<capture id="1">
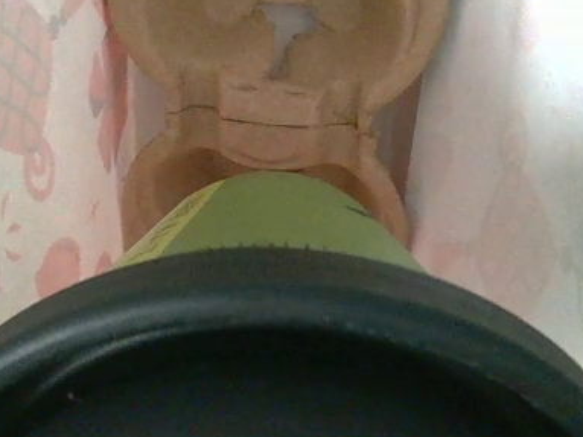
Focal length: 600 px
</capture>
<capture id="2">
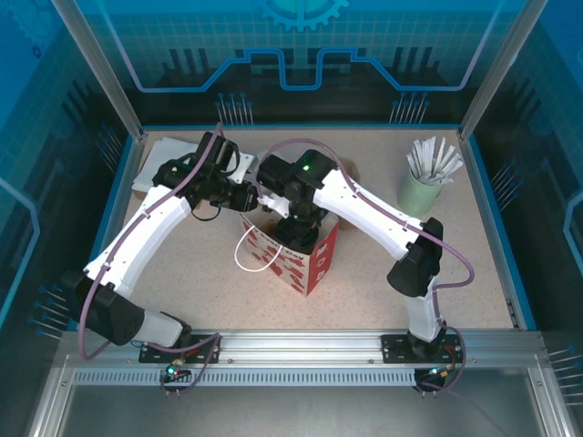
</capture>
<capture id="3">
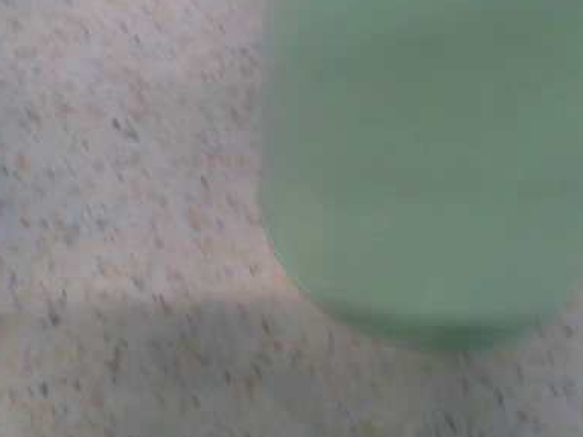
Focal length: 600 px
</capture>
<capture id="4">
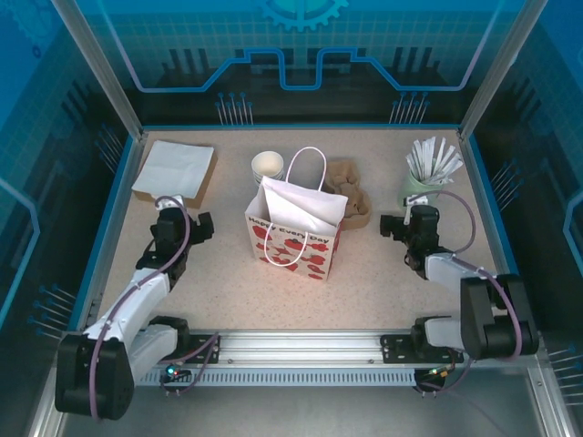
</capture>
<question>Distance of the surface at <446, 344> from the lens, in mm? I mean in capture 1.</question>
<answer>52</answer>
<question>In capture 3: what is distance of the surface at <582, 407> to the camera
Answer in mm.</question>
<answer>162</answer>
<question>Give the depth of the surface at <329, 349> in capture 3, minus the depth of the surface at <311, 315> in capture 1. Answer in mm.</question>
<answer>116</answer>
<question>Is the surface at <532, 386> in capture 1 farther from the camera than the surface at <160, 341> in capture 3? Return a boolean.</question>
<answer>false</answer>
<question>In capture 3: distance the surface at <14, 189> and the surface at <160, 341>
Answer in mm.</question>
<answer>72</answer>
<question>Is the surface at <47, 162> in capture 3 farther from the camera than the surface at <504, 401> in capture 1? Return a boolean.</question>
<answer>true</answer>
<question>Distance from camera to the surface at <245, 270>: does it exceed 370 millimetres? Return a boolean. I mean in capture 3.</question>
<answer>false</answer>
